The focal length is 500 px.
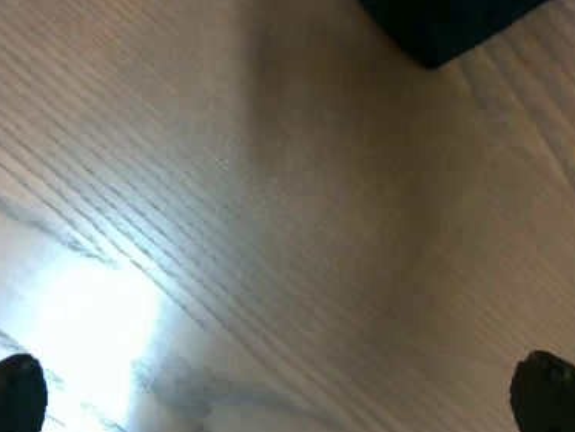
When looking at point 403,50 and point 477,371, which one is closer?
point 403,50

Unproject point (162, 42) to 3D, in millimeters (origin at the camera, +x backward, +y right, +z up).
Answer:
(-237, -60, 83)

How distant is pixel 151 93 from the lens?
0.240m

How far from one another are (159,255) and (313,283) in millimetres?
81

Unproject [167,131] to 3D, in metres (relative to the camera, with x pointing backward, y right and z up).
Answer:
(-0.244, -0.059, 0.041)

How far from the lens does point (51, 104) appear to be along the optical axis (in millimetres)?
236

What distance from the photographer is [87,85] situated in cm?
23.6

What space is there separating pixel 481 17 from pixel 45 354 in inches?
10.73

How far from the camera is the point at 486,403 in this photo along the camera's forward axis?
0.288m

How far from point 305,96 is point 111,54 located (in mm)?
95

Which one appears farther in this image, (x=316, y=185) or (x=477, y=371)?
(x=477, y=371)

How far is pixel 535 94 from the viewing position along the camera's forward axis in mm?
261

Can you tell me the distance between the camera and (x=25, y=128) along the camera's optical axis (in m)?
0.236

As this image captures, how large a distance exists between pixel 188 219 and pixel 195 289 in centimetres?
3.6

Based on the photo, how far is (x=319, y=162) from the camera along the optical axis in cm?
25.5

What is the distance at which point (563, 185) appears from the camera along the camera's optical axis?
0.271m

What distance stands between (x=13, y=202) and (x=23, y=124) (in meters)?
0.039

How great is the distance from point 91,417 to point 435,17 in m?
0.266

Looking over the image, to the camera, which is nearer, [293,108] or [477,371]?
[293,108]

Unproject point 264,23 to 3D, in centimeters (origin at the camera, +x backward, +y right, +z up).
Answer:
(-24.0, -1.1, 9.3)

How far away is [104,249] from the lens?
25.0 cm
